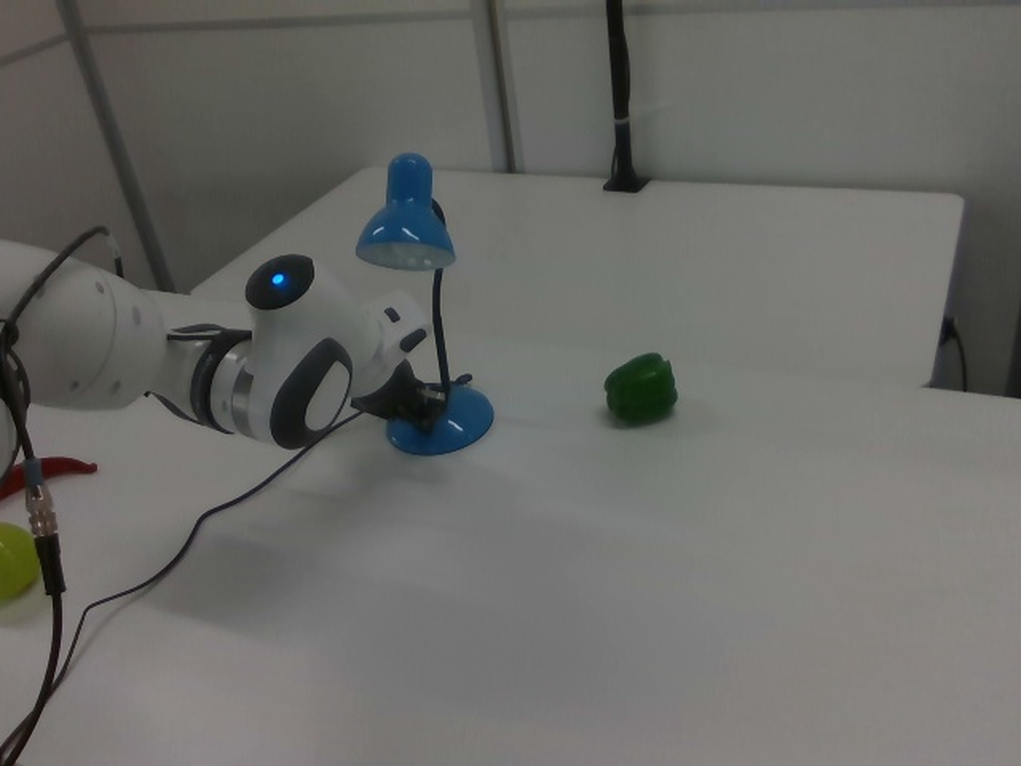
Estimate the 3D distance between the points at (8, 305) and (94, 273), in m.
0.09
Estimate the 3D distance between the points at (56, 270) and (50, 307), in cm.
3.2
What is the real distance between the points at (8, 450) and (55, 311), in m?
0.12
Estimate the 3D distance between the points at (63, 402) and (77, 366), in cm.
4.0
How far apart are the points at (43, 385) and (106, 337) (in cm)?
5.2
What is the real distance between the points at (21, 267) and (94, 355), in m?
0.08
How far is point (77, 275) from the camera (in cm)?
67.8
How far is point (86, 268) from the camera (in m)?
0.70
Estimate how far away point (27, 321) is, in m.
0.63
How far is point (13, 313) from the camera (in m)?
0.62
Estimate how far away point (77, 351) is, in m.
0.67
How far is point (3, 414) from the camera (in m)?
0.57
